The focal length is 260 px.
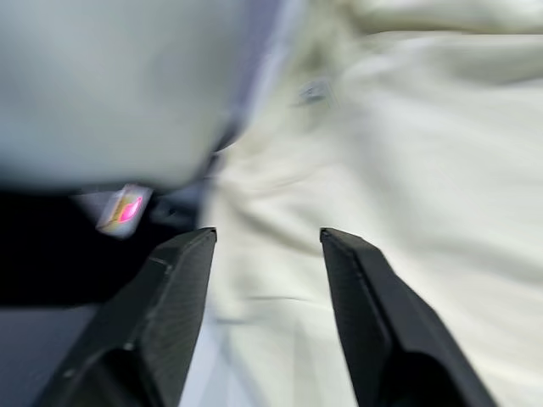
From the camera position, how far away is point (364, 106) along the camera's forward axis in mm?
187

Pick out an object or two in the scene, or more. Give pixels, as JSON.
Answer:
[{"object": "cloth", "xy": [408, 153]}]

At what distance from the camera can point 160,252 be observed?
2.83 inches

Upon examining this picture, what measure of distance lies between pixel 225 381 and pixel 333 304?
0.101 m

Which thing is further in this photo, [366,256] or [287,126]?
[287,126]

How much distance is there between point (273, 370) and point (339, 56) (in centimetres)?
23.3

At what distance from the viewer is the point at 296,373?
0.460 feet

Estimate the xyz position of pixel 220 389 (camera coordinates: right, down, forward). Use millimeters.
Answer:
(-29, 98, 147)

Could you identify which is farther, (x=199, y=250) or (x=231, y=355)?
(x=231, y=355)

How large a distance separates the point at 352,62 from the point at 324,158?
0.088m

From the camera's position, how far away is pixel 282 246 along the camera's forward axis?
0.545 feet

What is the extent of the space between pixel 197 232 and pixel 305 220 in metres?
0.094

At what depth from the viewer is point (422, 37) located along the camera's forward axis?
0.646 ft

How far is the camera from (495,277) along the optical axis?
0.135m

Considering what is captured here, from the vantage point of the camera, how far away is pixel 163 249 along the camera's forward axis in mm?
73

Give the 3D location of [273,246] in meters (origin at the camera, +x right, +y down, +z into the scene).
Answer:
(0.002, 0.019, 0.167)

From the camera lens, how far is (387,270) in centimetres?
6.7
